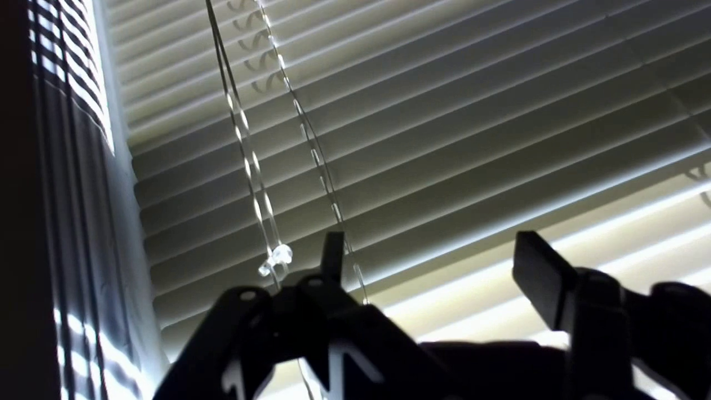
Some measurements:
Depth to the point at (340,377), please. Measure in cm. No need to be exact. 10cm.
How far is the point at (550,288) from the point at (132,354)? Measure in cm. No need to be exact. 23cm.
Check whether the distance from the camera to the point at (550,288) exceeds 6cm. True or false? True.
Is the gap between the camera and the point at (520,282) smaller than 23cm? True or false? True.
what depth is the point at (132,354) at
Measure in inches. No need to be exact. 9in.
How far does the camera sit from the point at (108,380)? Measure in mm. 219mm.
